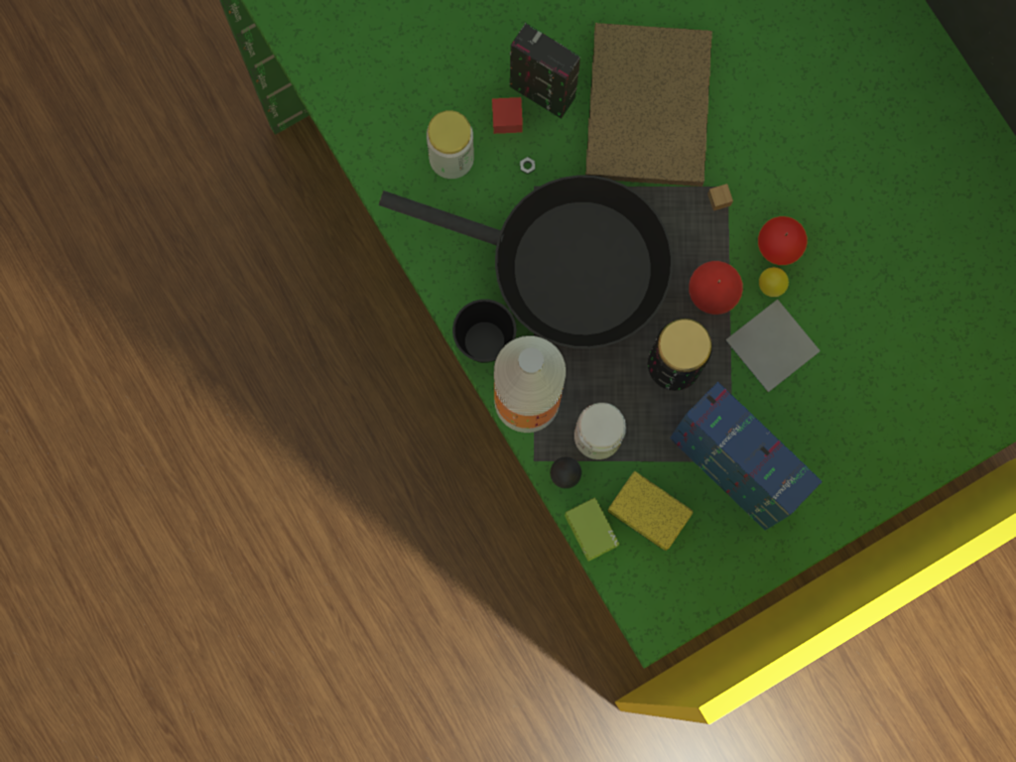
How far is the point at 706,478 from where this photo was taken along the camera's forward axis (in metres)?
2.528

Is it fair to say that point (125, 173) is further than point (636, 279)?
Yes

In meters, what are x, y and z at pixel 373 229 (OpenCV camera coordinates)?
(-0.254, -0.286, 3.550)

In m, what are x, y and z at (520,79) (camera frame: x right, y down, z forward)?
(0.017, -0.410, 2.557)

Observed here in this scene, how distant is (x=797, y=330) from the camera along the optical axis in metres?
2.558

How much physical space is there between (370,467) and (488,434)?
22.7 cm

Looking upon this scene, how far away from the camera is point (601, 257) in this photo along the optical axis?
2.573 metres

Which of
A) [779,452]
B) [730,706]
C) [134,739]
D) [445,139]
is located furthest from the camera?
[134,739]

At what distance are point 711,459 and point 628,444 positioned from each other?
15.5 centimetres

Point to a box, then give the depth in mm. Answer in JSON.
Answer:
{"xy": [744, 457], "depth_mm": 2308}

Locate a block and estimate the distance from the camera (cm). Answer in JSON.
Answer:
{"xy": [507, 115], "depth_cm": 257.4}

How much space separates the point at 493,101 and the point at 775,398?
1.834ft

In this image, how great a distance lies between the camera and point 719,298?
2505 millimetres

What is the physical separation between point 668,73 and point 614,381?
17.10 inches

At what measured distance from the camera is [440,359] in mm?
3509

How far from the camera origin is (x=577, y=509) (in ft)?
8.125

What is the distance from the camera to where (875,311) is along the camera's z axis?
8.422ft

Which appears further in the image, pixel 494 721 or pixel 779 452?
pixel 494 721

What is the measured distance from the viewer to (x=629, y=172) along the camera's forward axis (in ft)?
8.439
